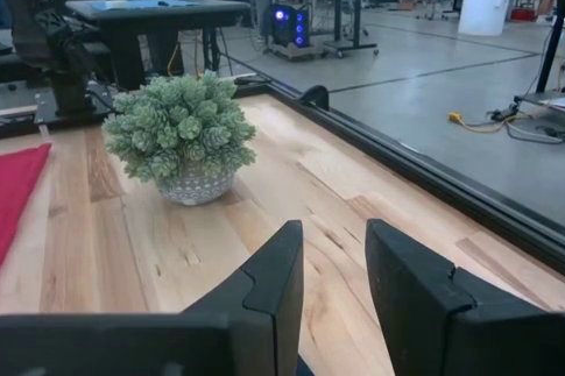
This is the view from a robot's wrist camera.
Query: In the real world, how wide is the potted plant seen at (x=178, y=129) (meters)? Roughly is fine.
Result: 0.13 m
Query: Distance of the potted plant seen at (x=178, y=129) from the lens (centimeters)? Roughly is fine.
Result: 35 cm
